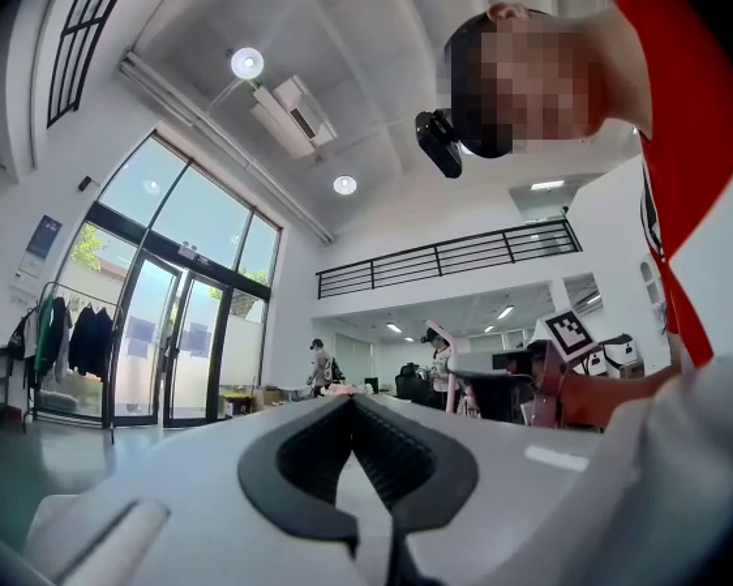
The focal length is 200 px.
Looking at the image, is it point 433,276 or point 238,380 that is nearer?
point 238,380

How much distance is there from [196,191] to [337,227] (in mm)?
3716

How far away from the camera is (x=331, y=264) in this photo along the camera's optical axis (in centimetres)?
527.6

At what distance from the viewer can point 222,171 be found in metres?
2.80

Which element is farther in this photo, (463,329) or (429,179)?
(463,329)

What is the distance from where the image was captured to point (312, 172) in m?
4.55

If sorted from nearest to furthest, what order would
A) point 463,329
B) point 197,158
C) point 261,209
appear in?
point 197,158
point 261,209
point 463,329

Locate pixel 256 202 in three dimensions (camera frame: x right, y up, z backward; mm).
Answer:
(-2348, 1974, -3686)

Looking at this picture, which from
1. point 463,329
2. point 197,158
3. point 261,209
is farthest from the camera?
point 463,329

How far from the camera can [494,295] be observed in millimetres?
4104

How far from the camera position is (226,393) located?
8.639ft

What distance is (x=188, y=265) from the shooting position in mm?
2342

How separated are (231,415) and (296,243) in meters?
3.93

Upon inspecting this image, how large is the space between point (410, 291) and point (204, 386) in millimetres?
4104

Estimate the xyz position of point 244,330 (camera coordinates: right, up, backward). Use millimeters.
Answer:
(-2279, -706, -3259)

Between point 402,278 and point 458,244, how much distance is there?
1437mm

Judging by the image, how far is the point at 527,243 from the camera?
3487 millimetres

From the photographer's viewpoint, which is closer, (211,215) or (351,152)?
(211,215)

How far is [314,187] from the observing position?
495.9cm

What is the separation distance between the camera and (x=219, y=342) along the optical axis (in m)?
2.70

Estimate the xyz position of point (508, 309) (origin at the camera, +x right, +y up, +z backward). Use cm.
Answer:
(352.9, -40.0, -437.4)

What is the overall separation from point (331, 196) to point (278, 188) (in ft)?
6.45

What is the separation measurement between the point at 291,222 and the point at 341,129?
8.093ft
